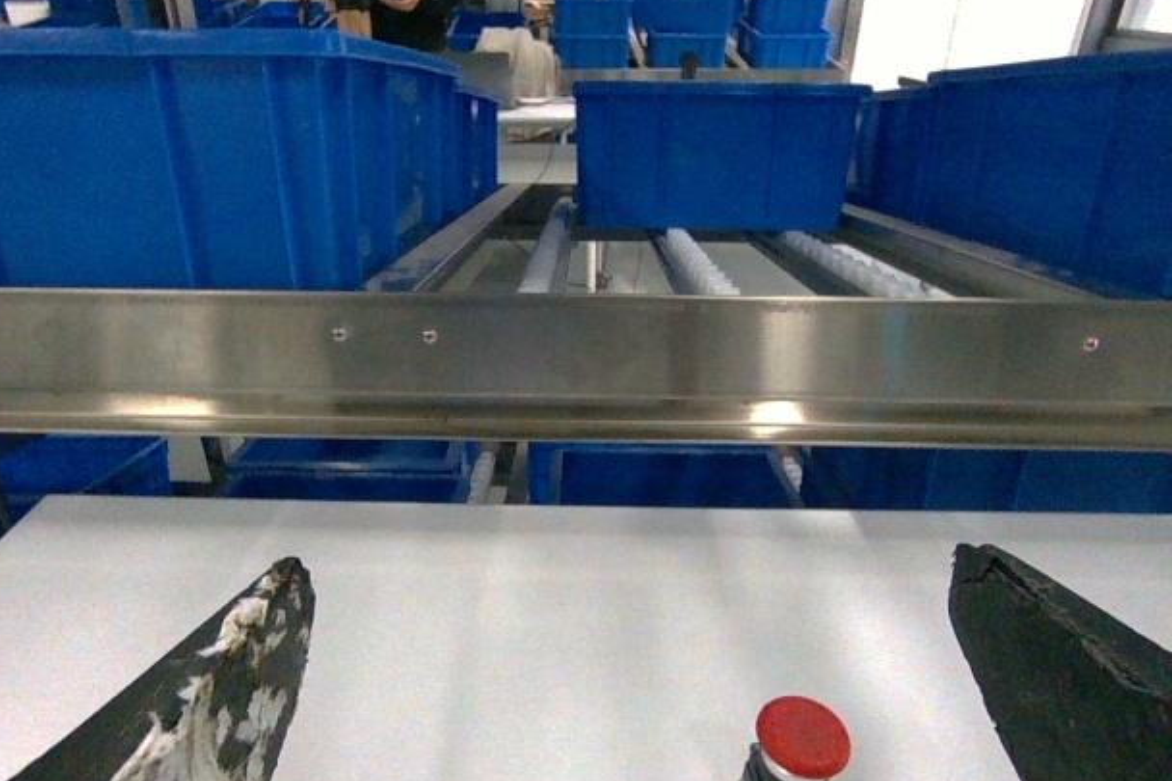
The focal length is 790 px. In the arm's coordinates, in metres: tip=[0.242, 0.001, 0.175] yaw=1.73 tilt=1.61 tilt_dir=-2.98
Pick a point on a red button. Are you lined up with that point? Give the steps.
Red button: pixel (797, 770)
Going straight down, the gripper lands: below the picture
Offset right in the picture: about 0.082 m
Offset up in the picture: about 0.125 m
Picture right, in the arm's axes = (cos(yaw), sin(yaw)) = (cos(1.73), sin(1.73)) = (-0.159, 0.987)
Picture up, in the arm's axes = (-sin(yaw), cos(yaw)) = (-0.987, -0.159)
Move = offset right * picture right + offset up * picture up = 0.082 * (-0.159, 0.987) + 0.125 * (-0.987, -0.159) = (-0.136, 0.061) m
Target = tip + move = (0.242, 0.001) + (-0.136, 0.061) = (0.106, 0.062) m
Distance to move = sqrt((-0.136)^2 + 0.061^2) = 0.149 m
Lined up (within 0.02 m)? 0.149 >= 0.02, so no
